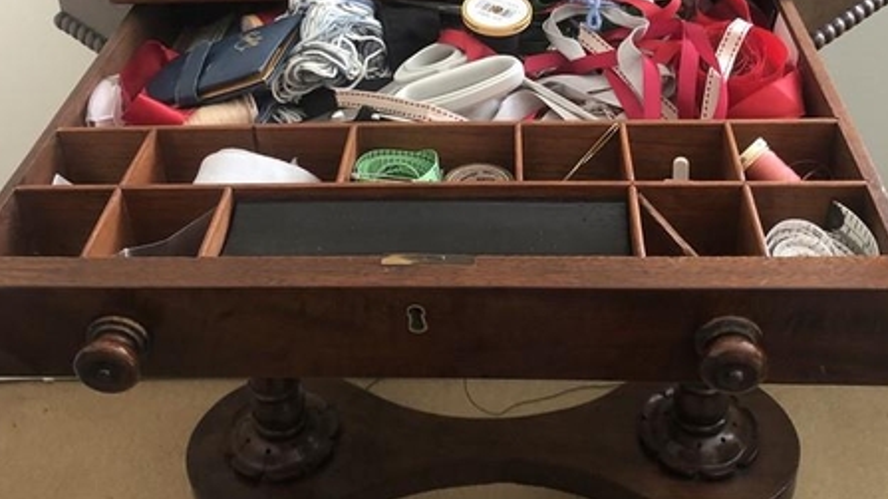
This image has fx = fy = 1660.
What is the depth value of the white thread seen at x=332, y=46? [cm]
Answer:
Around 107.9 centimetres.
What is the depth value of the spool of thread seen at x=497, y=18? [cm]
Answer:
Around 109.5 centimetres.
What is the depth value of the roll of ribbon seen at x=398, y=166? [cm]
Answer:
Around 102.7 centimetres.
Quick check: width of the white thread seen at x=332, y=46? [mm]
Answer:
Around 70 millimetres.
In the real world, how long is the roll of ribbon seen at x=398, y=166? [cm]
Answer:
Around 5.3 centimetres.
